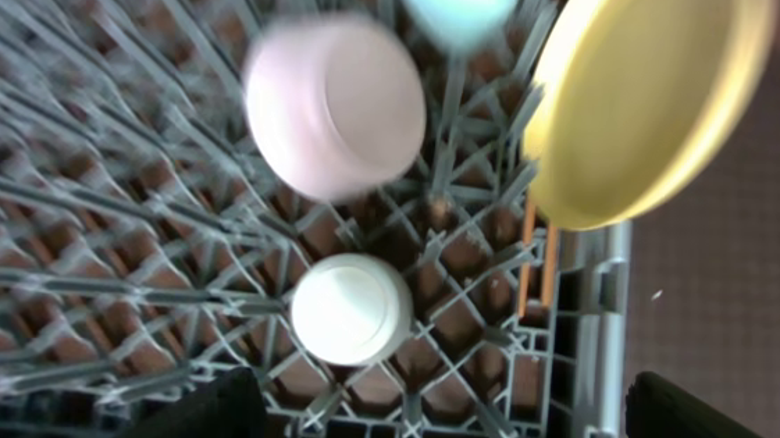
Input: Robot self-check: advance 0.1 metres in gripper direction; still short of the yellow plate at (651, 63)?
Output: Yes
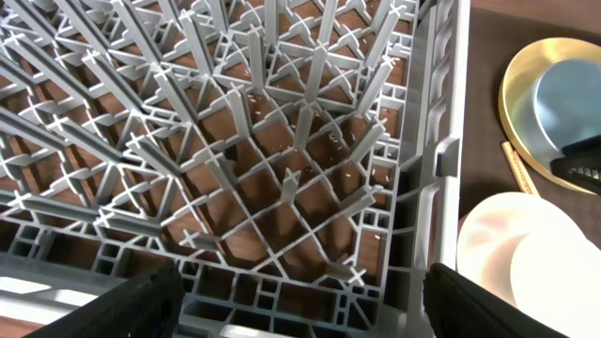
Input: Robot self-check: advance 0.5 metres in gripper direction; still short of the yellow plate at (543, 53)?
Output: No
